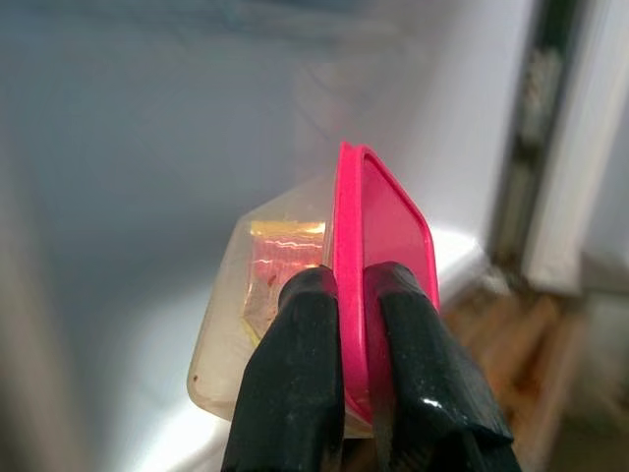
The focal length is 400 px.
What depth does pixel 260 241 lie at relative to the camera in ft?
0.472

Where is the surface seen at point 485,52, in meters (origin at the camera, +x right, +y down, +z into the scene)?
(0.135, -0.151, 0.320)

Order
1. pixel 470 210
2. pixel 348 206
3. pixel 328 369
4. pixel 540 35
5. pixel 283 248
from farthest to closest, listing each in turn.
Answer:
pixel 470 210 → pixel 540 35 → pixel 283 248 → pixel 348 206 → pixel 328 369

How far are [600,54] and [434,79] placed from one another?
0.401 ft

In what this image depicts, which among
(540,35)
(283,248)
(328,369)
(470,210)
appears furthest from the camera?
(470,210)

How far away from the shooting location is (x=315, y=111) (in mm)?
384

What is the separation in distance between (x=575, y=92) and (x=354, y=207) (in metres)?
0.288

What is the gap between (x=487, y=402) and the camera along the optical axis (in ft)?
0.195

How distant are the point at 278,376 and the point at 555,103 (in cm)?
34.1

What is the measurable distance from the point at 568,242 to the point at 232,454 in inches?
13.79

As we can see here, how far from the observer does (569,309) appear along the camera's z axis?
34.3 centimetres

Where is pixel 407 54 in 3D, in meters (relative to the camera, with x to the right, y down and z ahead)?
(0.081, -0.168, 0.361)

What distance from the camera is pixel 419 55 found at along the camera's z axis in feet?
1.165

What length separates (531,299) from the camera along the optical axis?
0.359 metres

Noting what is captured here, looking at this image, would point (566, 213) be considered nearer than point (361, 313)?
No

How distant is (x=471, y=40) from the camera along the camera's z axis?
324mm

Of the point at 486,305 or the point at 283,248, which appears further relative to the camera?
the point at 486,305

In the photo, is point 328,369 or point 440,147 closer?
point 328,369

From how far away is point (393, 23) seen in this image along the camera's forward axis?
1.174 ft

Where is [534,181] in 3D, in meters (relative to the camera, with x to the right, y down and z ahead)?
(0.184, -0.049, 0.337)

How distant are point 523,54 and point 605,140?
0.293ft

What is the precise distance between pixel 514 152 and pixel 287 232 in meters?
0.275

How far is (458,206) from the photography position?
0.374 m
